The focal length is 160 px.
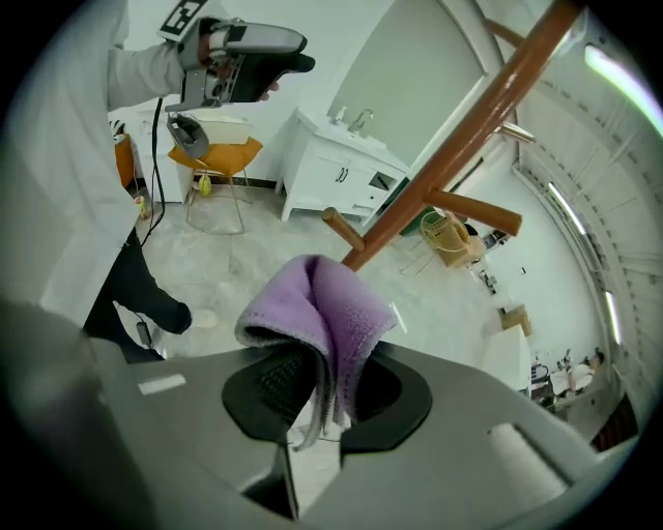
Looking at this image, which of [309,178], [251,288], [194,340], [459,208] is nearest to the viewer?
[459,208]

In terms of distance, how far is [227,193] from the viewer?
3.846ft

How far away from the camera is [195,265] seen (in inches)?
30.15

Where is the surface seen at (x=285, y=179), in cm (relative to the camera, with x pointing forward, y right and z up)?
(119.2, -38.5, 66.4)

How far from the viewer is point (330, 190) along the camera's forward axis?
1198 mm

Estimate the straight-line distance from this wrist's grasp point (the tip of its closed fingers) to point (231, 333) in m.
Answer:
0.84

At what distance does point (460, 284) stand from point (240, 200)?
3276mm

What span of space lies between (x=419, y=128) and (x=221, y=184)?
219.2 cm

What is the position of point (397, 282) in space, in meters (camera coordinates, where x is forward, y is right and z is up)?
(1.498, 0.663, -0.232)

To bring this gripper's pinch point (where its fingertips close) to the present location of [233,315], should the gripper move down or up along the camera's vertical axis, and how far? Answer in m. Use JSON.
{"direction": "down", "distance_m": 0.252}

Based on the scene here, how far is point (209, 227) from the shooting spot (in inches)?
37.00

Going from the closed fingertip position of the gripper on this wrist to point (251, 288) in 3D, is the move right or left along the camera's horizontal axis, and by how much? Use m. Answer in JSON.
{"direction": "left", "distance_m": 0.472}

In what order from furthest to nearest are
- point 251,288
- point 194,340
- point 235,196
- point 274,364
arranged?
point 235,196 > point 251,288 > point 194,340 > point 274,364

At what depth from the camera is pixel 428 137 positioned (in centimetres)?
146.2

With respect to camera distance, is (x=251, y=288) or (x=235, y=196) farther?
(x=235, y=196)

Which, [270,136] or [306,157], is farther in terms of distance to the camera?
[270,136]

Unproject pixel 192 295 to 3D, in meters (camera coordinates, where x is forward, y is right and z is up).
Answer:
(0.678, -0.765, -0.200)

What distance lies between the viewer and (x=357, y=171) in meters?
1.09

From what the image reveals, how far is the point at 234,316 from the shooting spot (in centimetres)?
73.9

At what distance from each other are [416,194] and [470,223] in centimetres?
482.7

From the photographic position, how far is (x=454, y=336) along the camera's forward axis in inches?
55.56

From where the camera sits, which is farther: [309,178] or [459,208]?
[309,178]

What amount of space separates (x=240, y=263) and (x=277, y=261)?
0.24 meters

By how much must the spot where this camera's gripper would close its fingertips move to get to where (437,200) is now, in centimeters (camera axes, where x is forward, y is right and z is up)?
(2.8, 11.4, 11.3)

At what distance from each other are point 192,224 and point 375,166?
143.3 centimetres

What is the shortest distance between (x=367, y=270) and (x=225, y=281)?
3.702ft

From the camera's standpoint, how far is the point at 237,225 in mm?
1051
